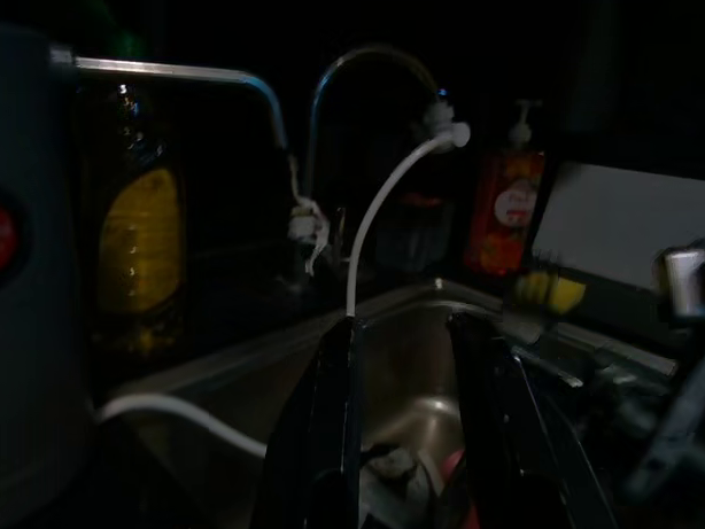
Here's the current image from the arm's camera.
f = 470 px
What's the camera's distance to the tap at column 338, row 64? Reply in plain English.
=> About 0.485 metres from the camera.
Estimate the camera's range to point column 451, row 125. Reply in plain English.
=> Roughly 0.535 metres from the viewpoint.
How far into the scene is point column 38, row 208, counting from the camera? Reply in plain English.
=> It's roughly 0.206 metres from the lens.
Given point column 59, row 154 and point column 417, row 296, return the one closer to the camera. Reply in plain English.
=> The closer one is point column 59, row 154.
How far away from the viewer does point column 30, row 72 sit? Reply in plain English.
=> Estimated at 0.193 metres.
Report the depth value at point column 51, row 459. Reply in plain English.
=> It's 0.244 metres away.
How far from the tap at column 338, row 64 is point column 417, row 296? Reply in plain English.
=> 0.337 metres or so.
